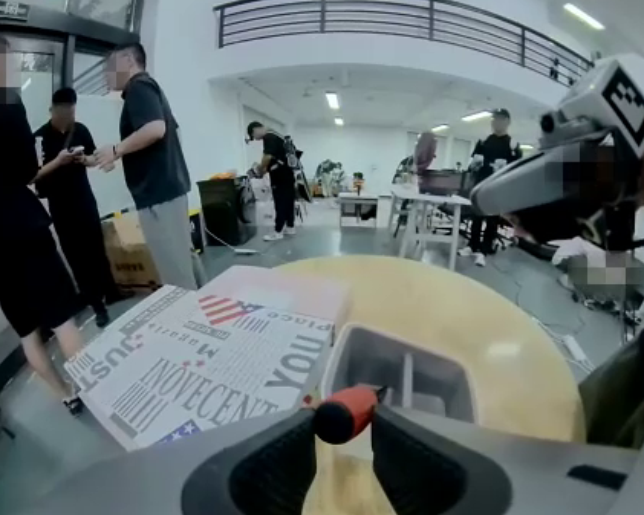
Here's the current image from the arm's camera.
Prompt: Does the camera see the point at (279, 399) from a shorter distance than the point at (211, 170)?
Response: yes

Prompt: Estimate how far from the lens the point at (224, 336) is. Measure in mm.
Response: around 196 mm

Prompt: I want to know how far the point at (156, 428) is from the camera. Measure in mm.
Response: around 110 mm

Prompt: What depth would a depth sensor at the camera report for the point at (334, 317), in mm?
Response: around 268 mm

